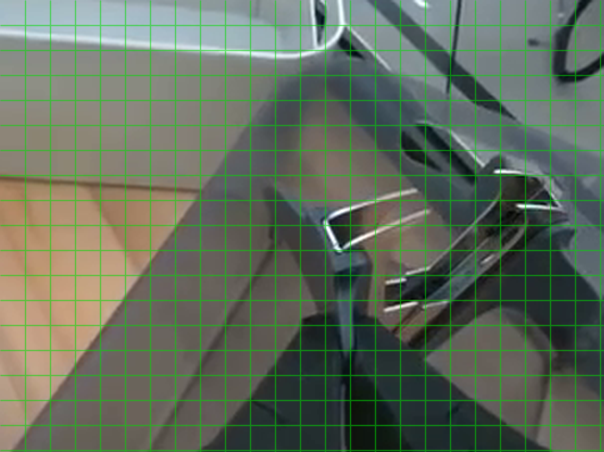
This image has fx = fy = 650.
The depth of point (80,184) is 0.269 m.
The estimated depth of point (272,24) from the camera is 0.345 m.
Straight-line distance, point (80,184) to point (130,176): 0.023 m.
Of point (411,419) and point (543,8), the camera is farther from point (543,8).
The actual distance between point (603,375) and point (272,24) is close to 0.231 m.
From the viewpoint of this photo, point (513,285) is 0.133 m away.
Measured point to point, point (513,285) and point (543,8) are 2.077 m apart.
